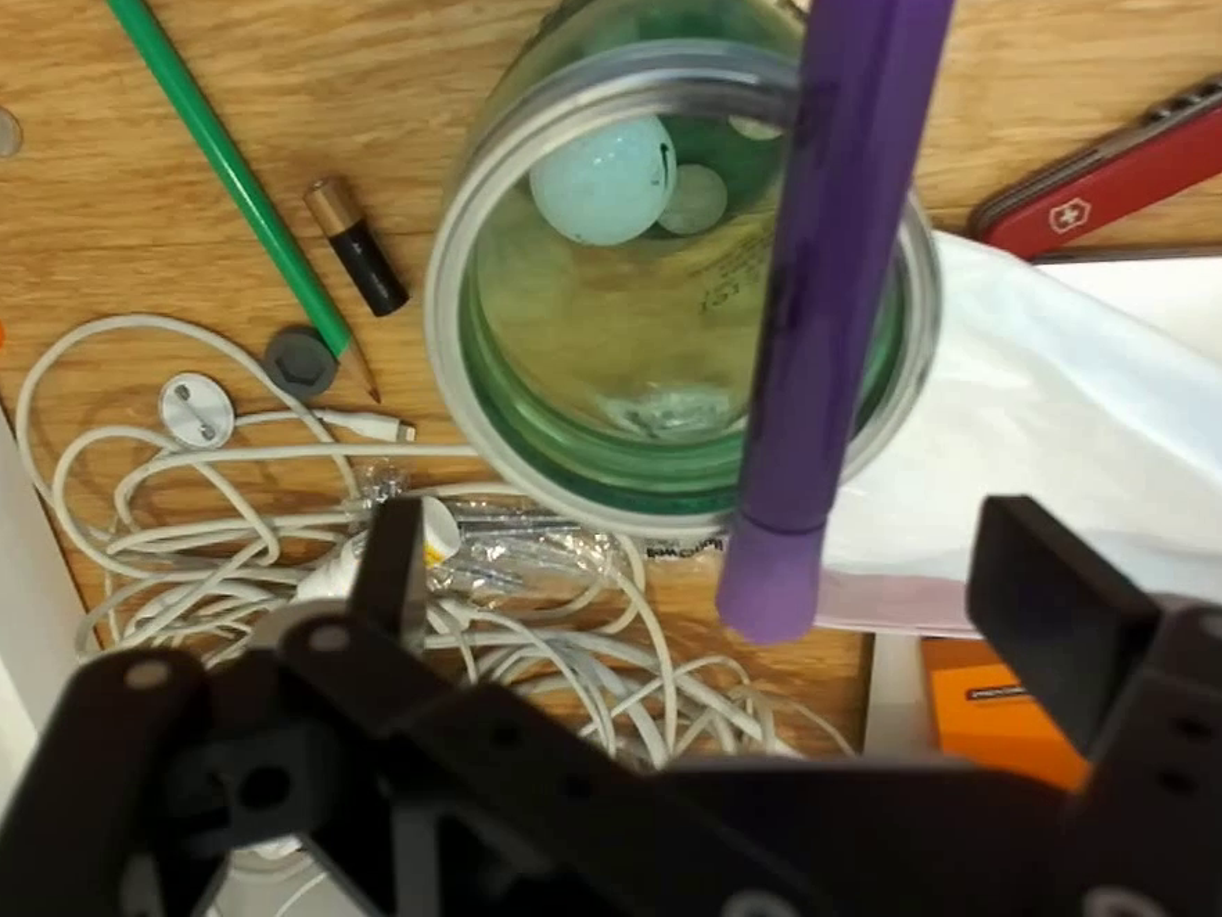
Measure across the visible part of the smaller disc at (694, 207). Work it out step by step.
Real span ≈ 2.2 cm
Edge pixels: (684, 236), (709, 169)
Apparent span = √((709 − 684)² + (236 − 169)²) = 72 px
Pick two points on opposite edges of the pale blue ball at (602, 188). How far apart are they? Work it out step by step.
Real span ≈ 4.1 cm
Edge pixels: (544, 218), (674, 153)
Apparent span = √((674 − 544)² + (218 − 153)²) = 145 px
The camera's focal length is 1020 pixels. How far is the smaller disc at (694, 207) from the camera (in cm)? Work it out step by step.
Distance = focal length × real span / apparent span = 1020 × 2.2 / 72 = 31.2 cm
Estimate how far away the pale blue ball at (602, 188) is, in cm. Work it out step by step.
Distance = focal length × real span / apparent span = 1020 × 4.1 / 145 = 28.8 cm
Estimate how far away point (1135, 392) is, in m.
0.309
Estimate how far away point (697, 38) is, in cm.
16.4
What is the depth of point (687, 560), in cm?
39.3
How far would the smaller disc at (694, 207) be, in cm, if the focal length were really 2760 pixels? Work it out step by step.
Distance = focal length × real span / apparent span = 2760 × 2.2 / 72 = 84.3 cm
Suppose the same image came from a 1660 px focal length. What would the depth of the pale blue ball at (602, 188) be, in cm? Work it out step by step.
Distance = focal length × real span / apparent span = 1660 × 4.1 / 145 = 46.9 cm
